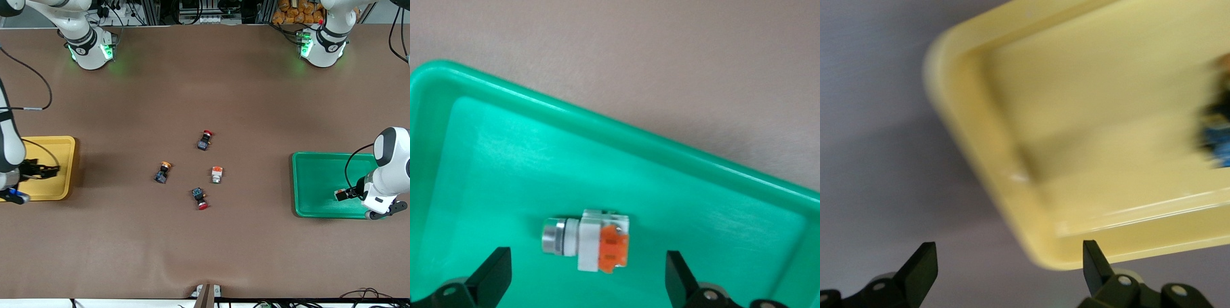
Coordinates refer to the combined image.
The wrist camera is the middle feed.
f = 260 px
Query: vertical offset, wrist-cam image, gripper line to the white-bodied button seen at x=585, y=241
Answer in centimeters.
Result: up 0.8
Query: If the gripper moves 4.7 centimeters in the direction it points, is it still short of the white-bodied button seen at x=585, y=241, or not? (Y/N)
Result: N.
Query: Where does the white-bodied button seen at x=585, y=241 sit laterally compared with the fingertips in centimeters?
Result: left 0.3
